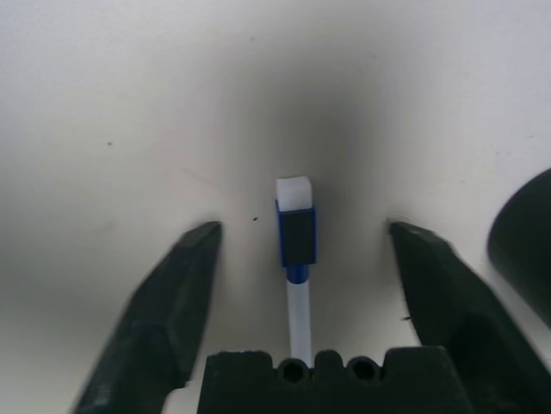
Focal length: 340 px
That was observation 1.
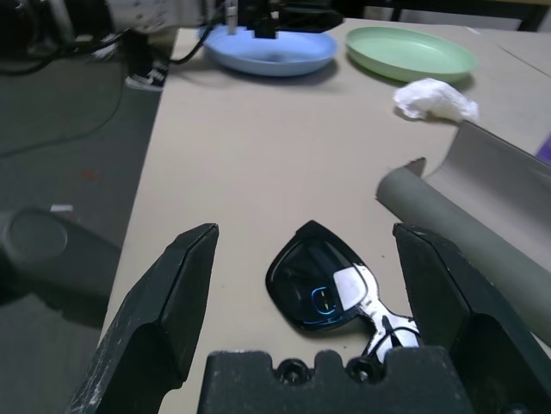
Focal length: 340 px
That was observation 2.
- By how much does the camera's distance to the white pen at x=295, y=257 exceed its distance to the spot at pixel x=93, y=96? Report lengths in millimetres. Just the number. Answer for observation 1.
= 23
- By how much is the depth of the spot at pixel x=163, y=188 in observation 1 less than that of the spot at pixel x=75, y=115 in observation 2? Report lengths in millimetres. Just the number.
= 1581
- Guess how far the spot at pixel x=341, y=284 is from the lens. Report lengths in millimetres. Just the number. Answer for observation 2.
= 187
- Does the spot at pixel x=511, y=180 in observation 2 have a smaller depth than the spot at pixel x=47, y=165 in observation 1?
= No
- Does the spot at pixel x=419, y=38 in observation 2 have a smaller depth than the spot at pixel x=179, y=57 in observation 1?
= No
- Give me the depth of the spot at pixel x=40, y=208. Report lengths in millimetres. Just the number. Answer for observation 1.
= 119
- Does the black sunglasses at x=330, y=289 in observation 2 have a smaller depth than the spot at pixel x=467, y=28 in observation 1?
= No
